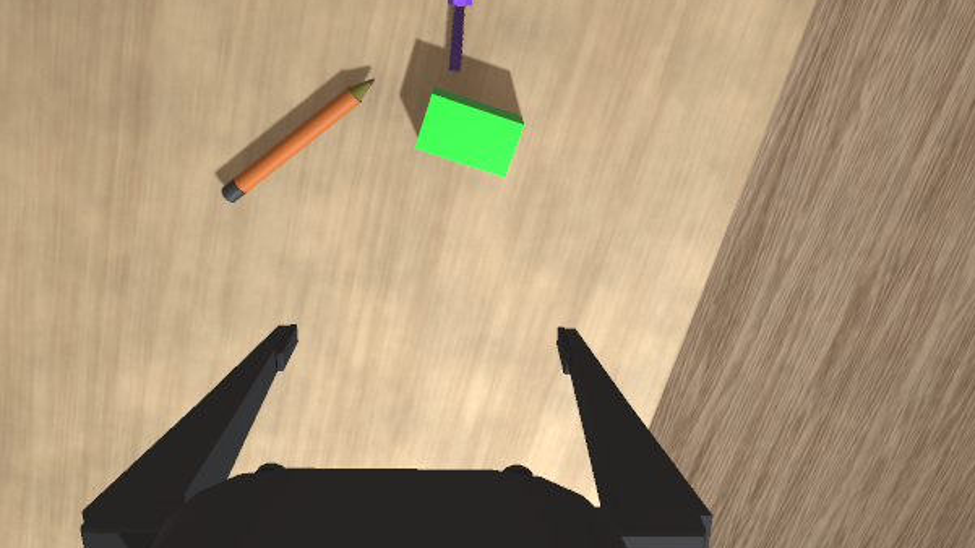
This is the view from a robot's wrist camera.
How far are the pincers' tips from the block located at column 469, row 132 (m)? 0.266 m.
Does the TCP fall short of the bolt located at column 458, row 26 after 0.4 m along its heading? No.
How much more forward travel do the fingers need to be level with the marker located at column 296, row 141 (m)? 0.280 m.
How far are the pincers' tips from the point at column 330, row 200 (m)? 0.309 m.
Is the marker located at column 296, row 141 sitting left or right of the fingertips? Left.
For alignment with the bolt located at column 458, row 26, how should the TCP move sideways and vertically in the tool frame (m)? Right by 0.003 m / up by 0.061 m.
